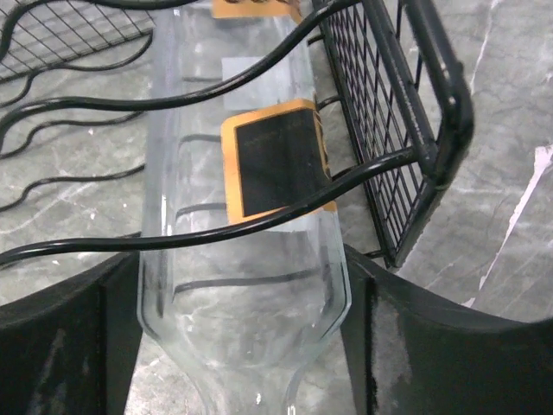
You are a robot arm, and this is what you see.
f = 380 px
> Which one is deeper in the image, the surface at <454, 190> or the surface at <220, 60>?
the surface at <454, 190>
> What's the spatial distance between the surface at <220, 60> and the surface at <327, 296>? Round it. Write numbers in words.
ten centimetres
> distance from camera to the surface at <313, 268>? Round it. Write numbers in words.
twelve centimetres
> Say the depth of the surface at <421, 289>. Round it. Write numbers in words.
ten centimetres
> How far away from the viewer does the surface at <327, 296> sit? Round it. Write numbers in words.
twelve centimetres
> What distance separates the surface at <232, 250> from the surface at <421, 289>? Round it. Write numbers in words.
five centimetres
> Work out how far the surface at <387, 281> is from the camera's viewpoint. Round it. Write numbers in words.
ten centimetres
